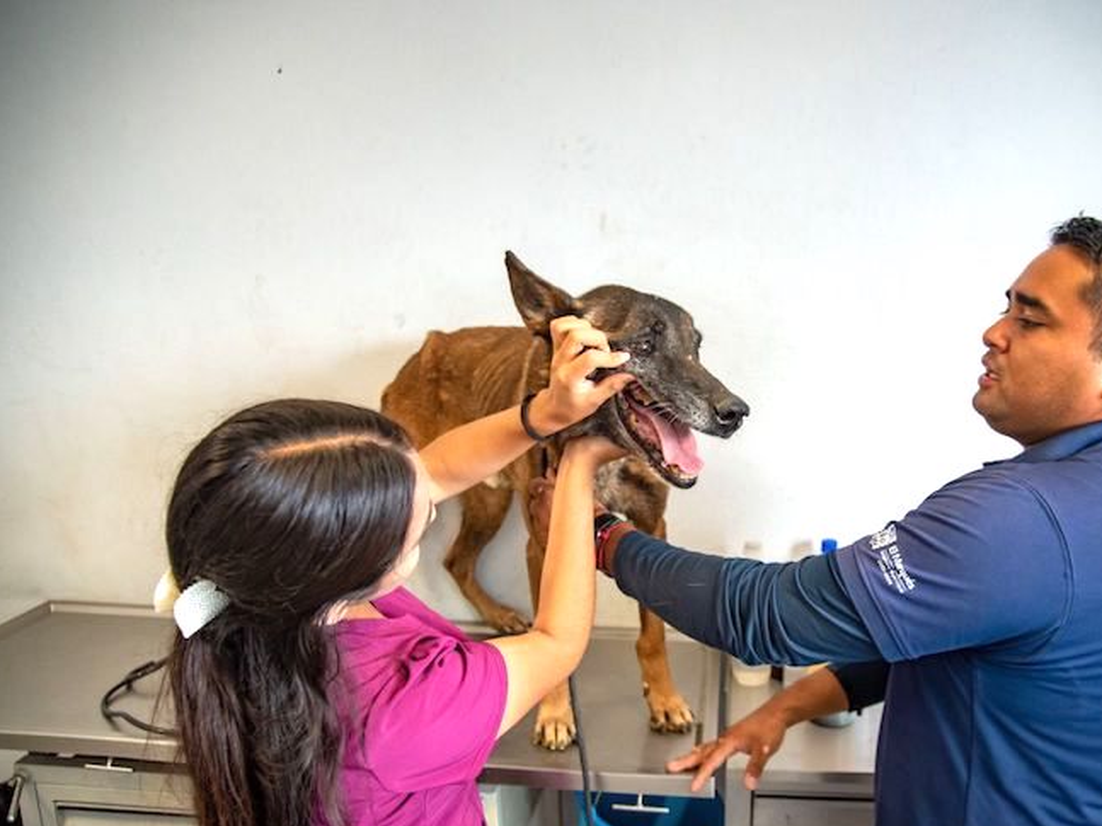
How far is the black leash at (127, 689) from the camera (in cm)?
196.8
